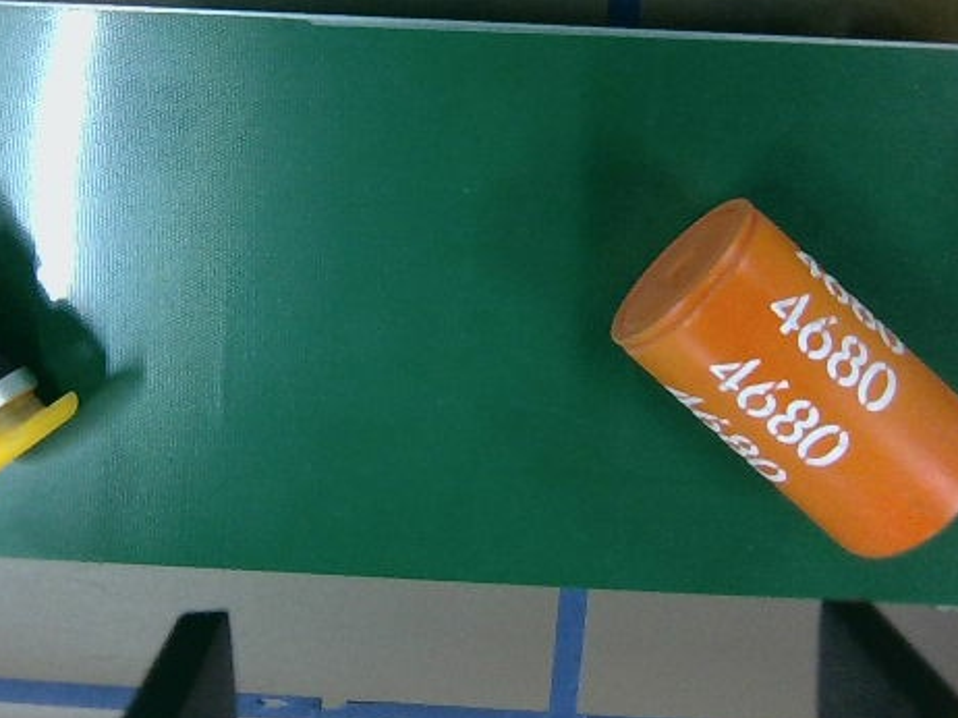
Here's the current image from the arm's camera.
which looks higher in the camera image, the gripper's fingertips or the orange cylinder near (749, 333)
the orange cylinder near (749, 333)
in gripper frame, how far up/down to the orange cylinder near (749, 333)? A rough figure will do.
4 cm up
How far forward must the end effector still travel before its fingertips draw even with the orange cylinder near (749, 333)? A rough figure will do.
5 cm
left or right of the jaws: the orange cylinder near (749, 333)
right
